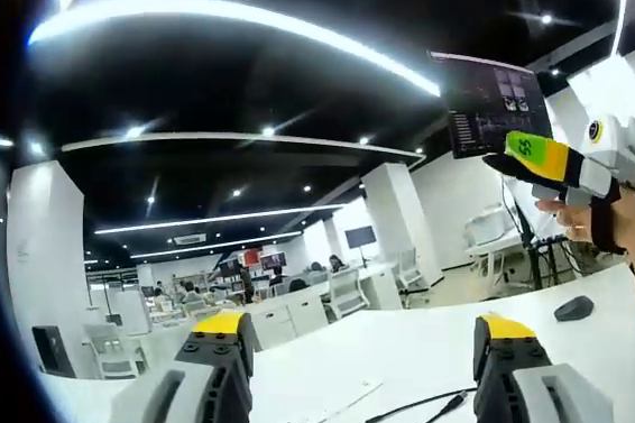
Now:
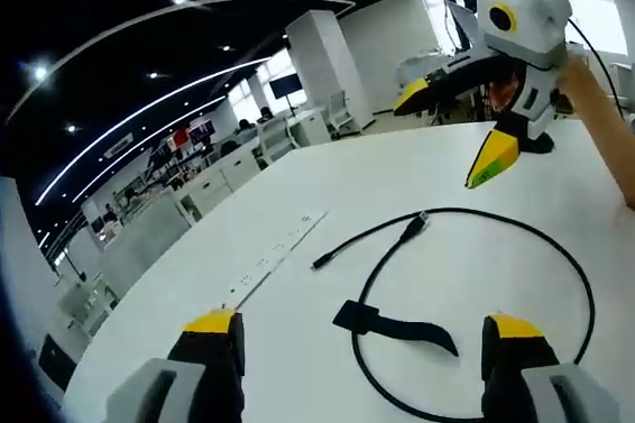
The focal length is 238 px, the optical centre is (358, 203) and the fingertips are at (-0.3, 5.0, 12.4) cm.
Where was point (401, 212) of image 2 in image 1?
[445, 390]
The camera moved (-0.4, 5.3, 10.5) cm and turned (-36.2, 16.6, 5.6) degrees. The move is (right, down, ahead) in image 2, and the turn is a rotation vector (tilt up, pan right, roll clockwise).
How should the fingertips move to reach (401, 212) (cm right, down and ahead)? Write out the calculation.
In image 1: (445, 390)
Lens distortion: too large to triangulate
Depth by eye ≈ 37.5 cm
Right of the camera = (x − centre x) × depth / focal length = (401 − 358) × 37.5 / 238 = 6.8 cm
Down from the camera = (y − centre y) × depth / focal length = (212 − 203) × 37.5 / 238 = 1.4 cm
From the fingertips = (right, down, depth) − fingertips = (6.8, 1.4, 37.5) − (-0.3, 5.0, 12.4) = (7.1, -3.6, 25.1) cm
Is that point where the fingertips would close? no
